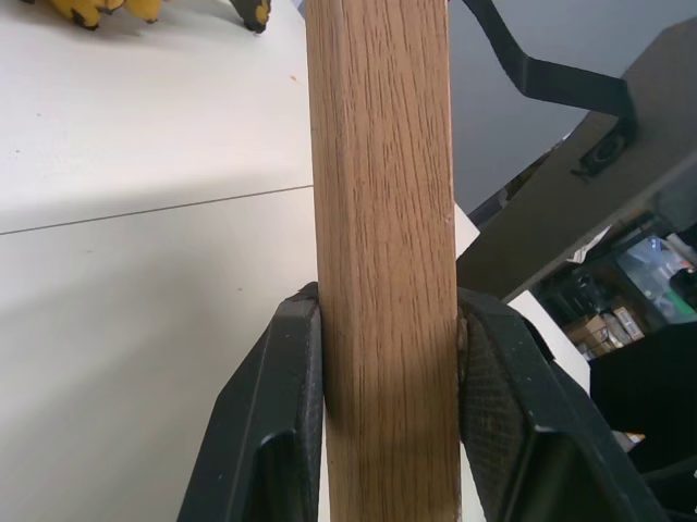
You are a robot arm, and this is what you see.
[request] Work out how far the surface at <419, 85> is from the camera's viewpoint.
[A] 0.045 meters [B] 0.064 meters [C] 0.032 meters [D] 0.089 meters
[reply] D
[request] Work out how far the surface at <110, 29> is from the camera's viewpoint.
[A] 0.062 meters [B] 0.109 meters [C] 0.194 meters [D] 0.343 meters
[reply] D
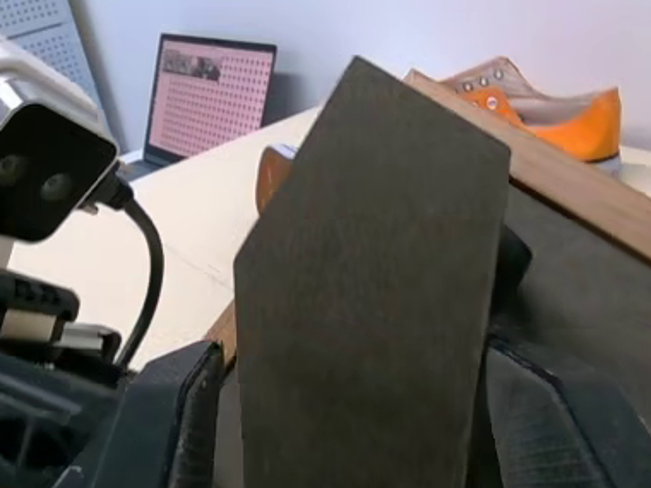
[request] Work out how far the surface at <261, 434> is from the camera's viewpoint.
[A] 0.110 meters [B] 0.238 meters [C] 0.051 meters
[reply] A
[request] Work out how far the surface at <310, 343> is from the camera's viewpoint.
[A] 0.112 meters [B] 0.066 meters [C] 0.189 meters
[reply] A
